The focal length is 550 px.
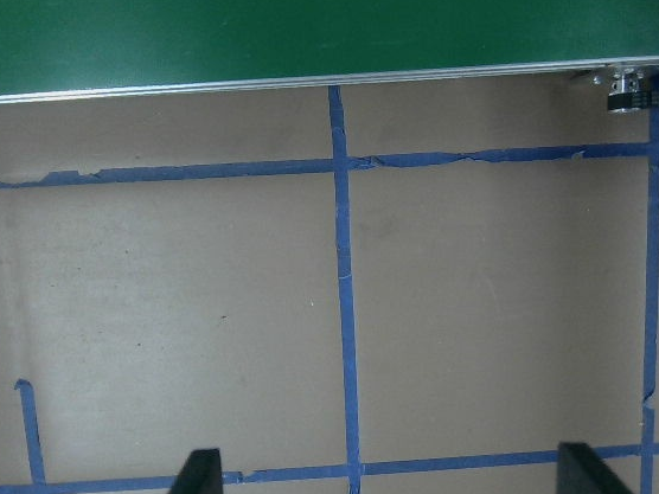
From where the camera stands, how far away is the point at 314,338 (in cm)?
42.7

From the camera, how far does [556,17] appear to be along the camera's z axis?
331 millimetres

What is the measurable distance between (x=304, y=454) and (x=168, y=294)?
166 mm

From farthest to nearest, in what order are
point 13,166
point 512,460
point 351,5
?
1. point 512,460
2. point 13,166
3. point 351,5

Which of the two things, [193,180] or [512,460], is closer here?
[193,180]

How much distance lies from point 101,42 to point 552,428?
427 millimetres

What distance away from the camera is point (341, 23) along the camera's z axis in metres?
0.33

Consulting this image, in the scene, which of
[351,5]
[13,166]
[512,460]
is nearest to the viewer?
[351,5]

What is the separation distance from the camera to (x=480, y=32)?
13.05 inches

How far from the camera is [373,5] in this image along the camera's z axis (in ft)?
1.08

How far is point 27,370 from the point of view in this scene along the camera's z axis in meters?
0.43

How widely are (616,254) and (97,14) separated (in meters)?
0.40

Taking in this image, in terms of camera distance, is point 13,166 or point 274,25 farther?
point 13,166

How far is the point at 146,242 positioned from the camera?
417 millimetres

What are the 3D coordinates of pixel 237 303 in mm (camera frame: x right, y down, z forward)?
(-70, 44, 424)

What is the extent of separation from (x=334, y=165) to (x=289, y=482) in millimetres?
255

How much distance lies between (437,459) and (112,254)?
301mm

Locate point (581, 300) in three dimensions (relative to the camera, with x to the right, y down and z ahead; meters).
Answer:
(0.197, 0.042, 0.426)

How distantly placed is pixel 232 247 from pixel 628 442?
14.02 inches

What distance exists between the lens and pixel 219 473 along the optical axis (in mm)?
144

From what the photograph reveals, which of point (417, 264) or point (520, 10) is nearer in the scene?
point (520, 10)

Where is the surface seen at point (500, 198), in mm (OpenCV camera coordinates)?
(130, -37, 416)

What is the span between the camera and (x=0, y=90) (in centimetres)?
33.3
